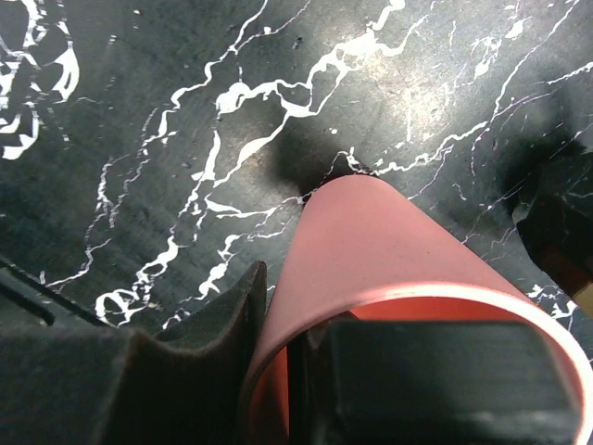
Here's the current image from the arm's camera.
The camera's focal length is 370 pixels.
The distance separating the surface at x=118, y=207 and the tumbler at x=371, y=241 is roughly 18.0 cm.
Looking through the camera, the tumbler at x=371, y=241 is about 10.2 cm away.
The surface at x=422, y=241 sits 10.1 cm from the camera.
